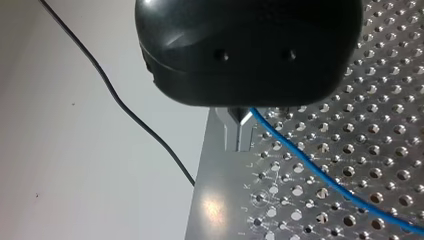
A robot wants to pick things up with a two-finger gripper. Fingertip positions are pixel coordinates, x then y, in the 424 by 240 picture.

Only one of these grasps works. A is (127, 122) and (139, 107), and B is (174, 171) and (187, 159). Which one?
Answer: A

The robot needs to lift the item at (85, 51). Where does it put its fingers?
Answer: [[123, 118], [137, 106]]

